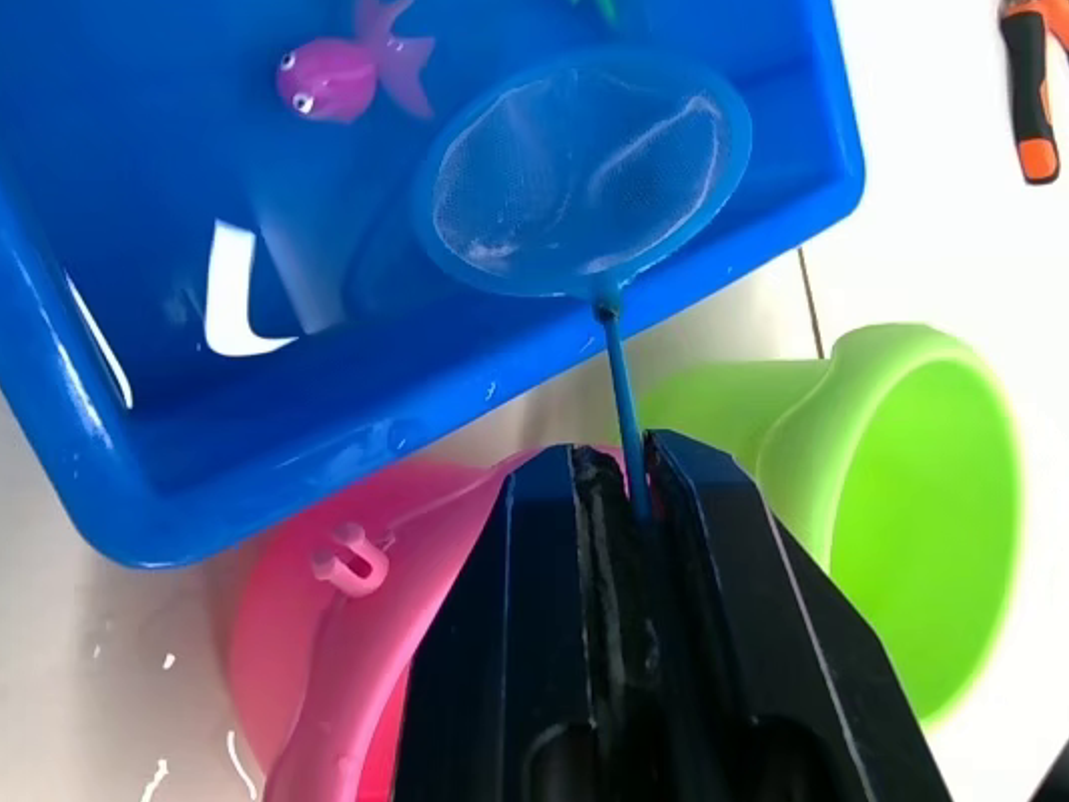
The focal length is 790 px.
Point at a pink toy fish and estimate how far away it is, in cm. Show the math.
Location: (325, 79)
Endpoints: (355, 5), (355, 117)
Apparent span = 117 - 5 = 112 px
Real span ≈ 2.7 cm
Depth = focal length × real span / apparent span = 790 × 2.7 / 112 = 19.0 cm
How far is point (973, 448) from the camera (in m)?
0.246
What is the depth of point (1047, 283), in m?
0.465
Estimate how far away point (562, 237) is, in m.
0.163
